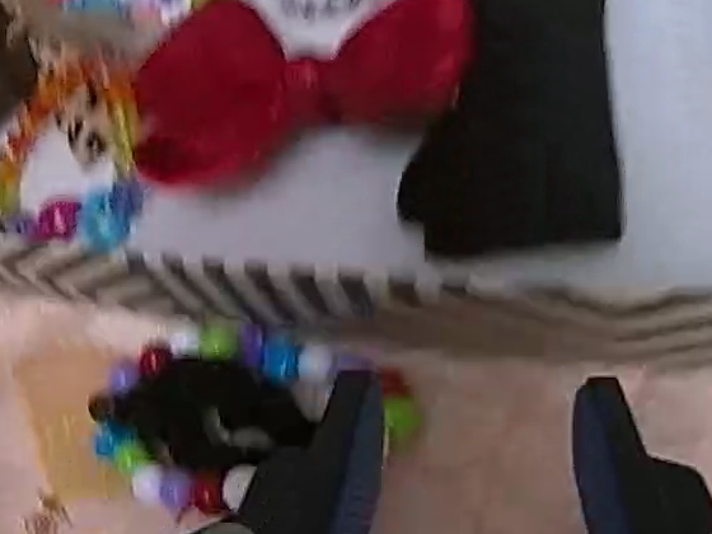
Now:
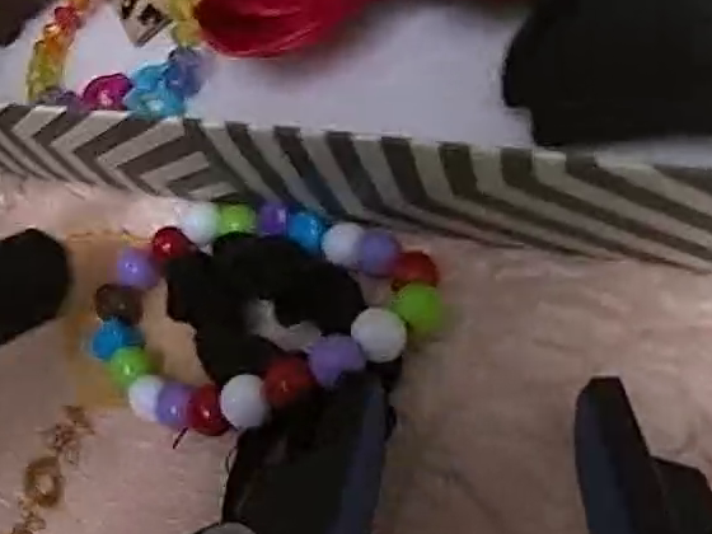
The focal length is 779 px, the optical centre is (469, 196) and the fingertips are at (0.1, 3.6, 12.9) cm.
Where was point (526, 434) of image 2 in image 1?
[439, 511]
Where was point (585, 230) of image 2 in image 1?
[471, 335]
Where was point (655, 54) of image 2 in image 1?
[528, 173]
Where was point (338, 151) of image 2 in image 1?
[257, 281]
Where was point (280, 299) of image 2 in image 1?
[223, 408]
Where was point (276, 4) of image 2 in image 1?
[202, 140]
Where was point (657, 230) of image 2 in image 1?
[532, 333]
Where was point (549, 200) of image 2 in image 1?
[436, 314]
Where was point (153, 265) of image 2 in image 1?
[136, 377]
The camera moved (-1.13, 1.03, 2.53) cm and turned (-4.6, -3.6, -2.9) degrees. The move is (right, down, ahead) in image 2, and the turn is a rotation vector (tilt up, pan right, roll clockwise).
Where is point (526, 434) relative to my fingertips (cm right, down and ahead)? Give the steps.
Same point in image 1: (439, 511)
Lens distortion: too large to triangulate
Estimated depth: about 13.0 cm
Right of the camera = (x - centre x) * depth / focal length = (526 - 469) * 13.0 / 779 = 1.0 cm
Down from the camera = (y - centre y) * depth / focal length = (434 - 196) * 13.0 / 779 = 4.0 cm
From the fingertips = (right, down, depth) - fingertips = (1.0, 4.0, 13.0) - (0.1, 3.6, 12.9) = (0.9, 0.4, 0.1) cm
Between the fingers? yes
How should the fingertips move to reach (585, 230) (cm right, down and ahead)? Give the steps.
Same point in image 1: (471, 335)
Lens distortion: small
Corrected for the turn = (471, 335) rotated by (4.6, 3.6, 2.9) degrees = (514, 273)
Shift in x = 514 - 585 = -71 px
Pixels from centre = 514 - 469 = 45 px
Depth = (focal length * move right - pixels from centre * move ahead) / shift = (779 * (-1.13) - 45 * 2.53) / (-71) = (-880.27 - 113.85) / (-71) = -994.12 / (-71) = 14.0 cm
Right of the camera = (x - centre x) * depth / focal length = (585 - 469) * 14.0 / 779 = 2.1 cm
Down from the camera = (y - centre y) * depth / focal length = (230 - 196) * 14.0 / 779 = 0.6 cm
From the fingertips = (right, down, depth) - fingertips = (2.1, 0.6, 14.0) - (0.1, 3.6, 12.9) = (2.0, -3.0, 1.1) cm
Between the fingers? no
